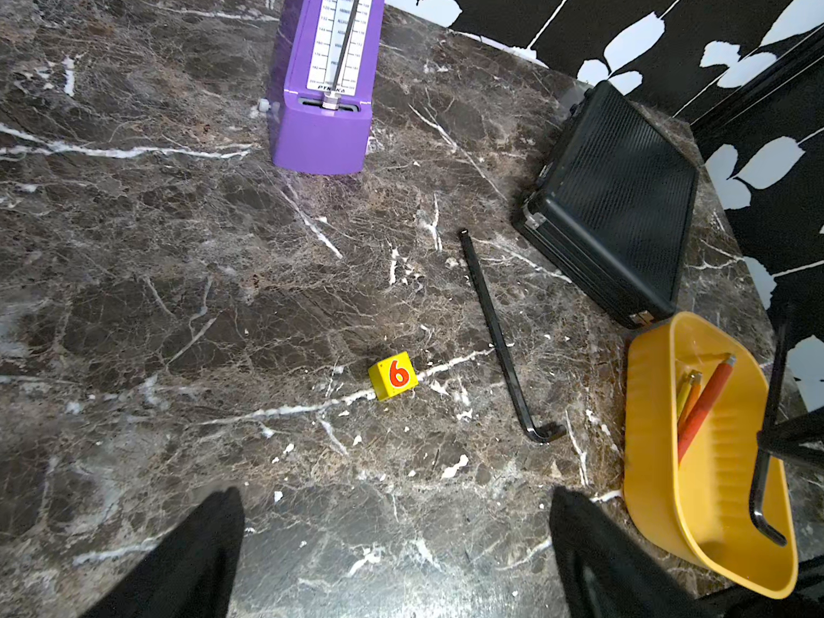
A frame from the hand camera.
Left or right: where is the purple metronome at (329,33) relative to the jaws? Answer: left
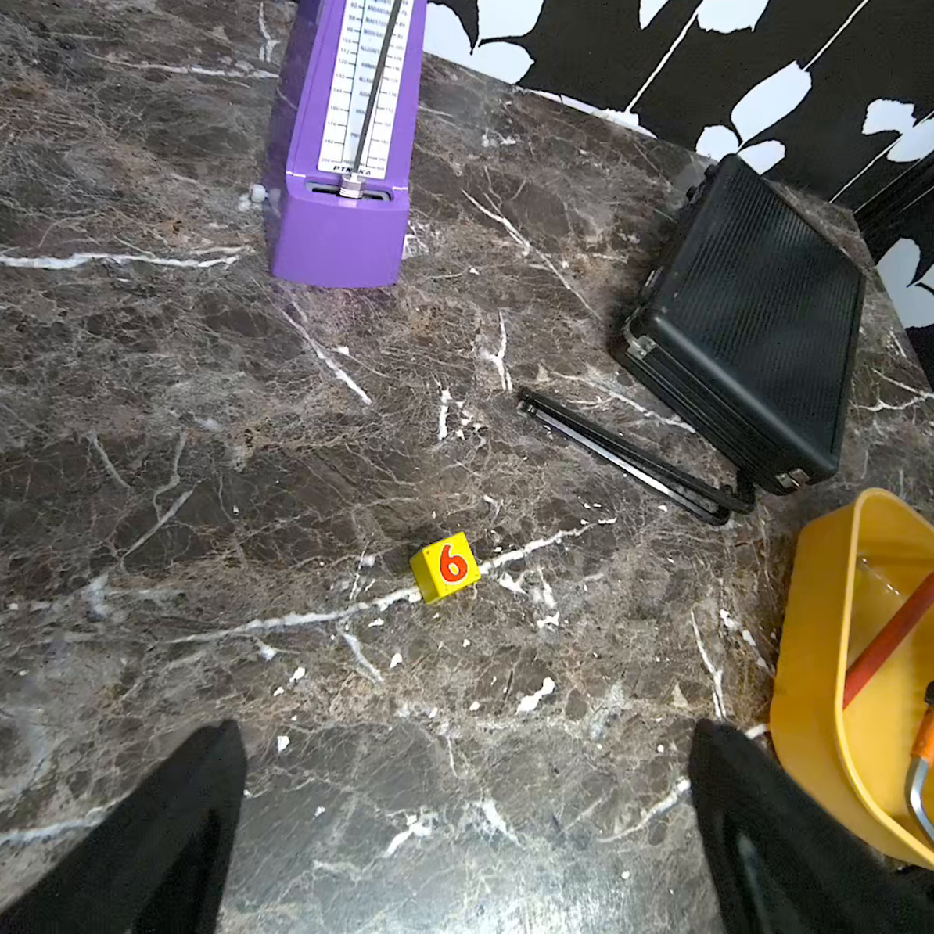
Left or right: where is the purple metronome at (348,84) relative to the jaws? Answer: left
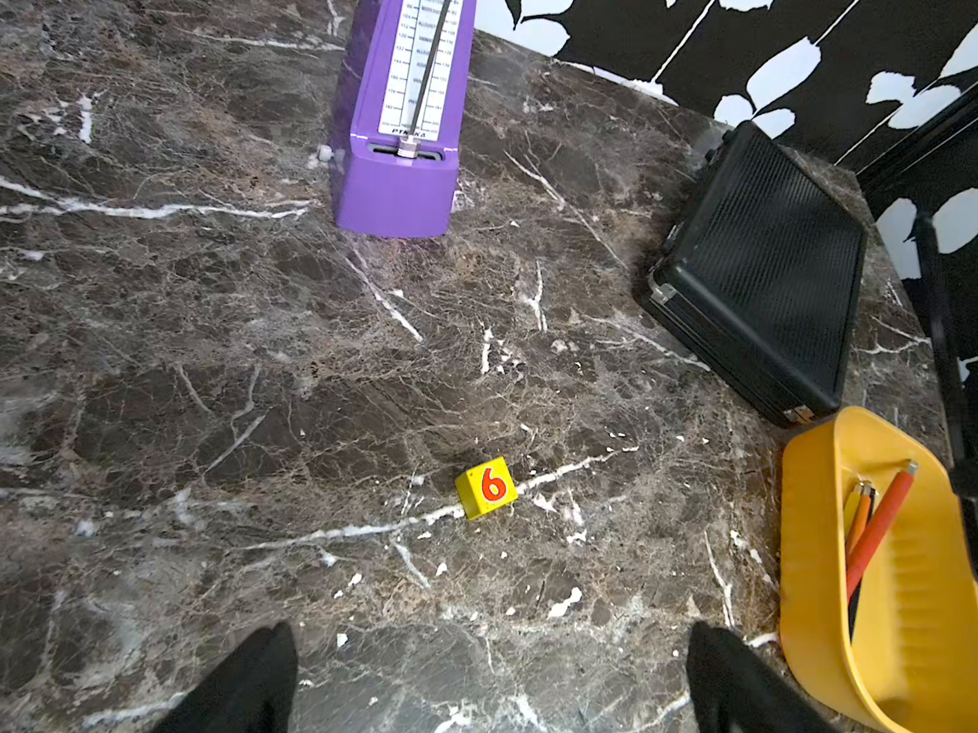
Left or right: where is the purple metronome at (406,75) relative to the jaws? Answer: left
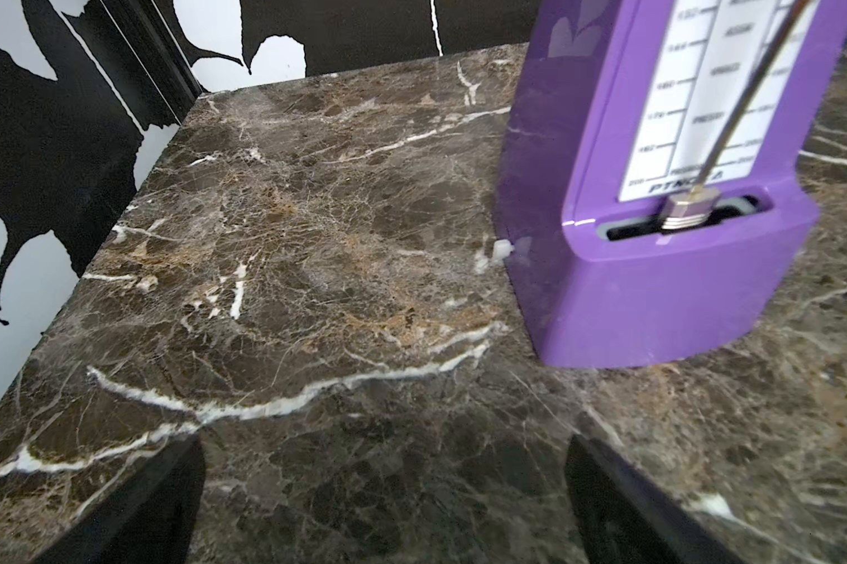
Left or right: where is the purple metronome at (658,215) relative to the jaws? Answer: right
